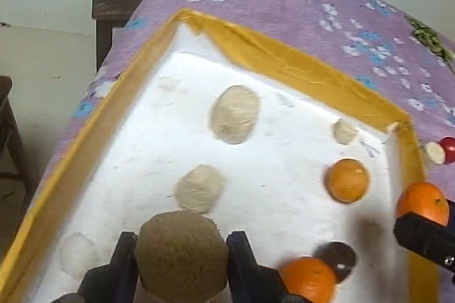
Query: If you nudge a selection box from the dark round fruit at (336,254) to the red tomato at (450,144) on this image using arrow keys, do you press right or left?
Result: right
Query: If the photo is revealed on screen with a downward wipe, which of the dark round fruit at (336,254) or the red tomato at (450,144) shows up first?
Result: the red tomato
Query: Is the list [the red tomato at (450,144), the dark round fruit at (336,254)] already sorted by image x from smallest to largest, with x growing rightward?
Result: no
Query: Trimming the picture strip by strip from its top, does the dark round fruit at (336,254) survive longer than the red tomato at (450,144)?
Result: yes
